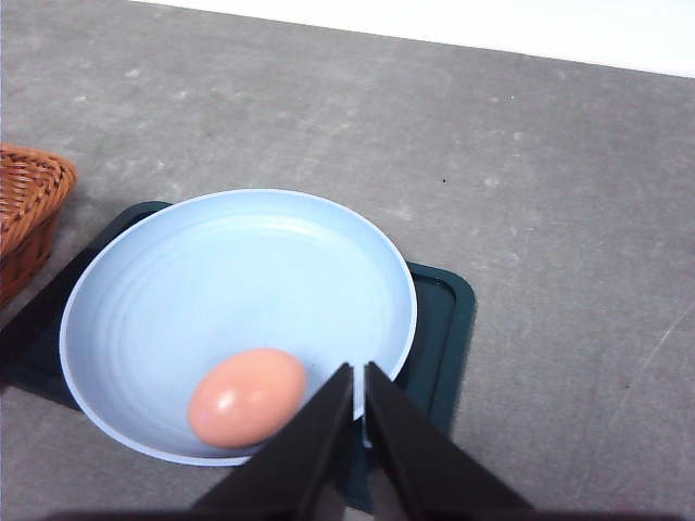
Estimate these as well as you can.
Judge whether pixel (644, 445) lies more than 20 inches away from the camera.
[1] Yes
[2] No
2

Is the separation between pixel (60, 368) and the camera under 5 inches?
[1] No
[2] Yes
1

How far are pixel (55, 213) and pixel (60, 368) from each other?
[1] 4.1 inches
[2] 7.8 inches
1

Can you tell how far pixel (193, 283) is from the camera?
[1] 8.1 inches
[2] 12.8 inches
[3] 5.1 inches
2

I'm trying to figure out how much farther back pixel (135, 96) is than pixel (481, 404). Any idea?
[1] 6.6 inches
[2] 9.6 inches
2

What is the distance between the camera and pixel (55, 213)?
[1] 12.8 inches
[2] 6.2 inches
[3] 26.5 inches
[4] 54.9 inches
1

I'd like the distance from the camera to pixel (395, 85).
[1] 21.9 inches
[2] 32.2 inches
1

